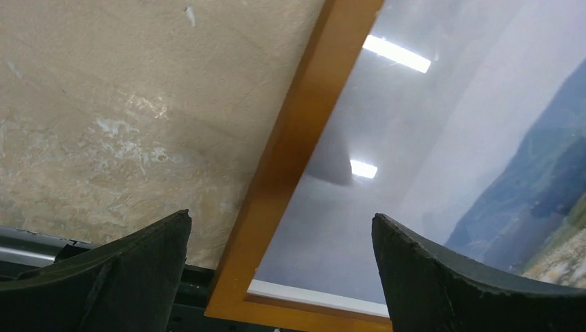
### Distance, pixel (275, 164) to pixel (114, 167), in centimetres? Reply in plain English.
The real-world distance between pixel (275, 164) and pixel (114, 167) is approximately 8.7 centimeters.

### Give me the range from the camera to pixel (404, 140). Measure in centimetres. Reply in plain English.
From the viewpoint of this photo, pixel (404, 140) is 17.4 centimeters away.

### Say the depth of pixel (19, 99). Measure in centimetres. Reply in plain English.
The scene depth at pixel (19, 99) is 13.6 centimeters.

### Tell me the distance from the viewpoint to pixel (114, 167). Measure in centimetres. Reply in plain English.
The photo places pixel (114, 167) at a depth of 15.7 centimeters.

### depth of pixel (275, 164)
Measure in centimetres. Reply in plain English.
From where the picture was taken, pixel (275, 164) is about 14.9 centimeters away.

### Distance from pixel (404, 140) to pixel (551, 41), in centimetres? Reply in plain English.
The segment joining pixel (551, 41) and pixel (404, 140) has a length of 8.9 centimeters.

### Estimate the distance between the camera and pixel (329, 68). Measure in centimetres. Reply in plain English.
Measured from the camera, pixel (329, 68) is 13.2 centimeters away.

